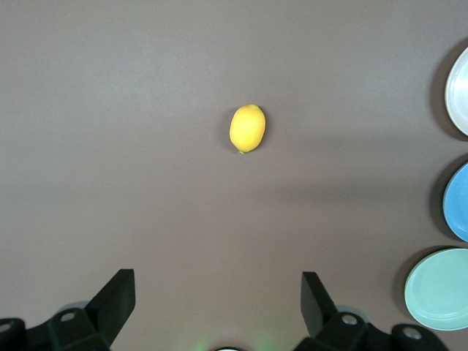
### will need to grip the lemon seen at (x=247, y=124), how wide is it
6.0 cm.

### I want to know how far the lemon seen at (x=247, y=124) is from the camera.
49.6 cm.

